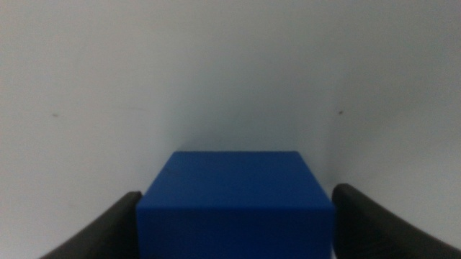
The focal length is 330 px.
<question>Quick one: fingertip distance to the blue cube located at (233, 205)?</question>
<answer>3.0 centimeters</answer>
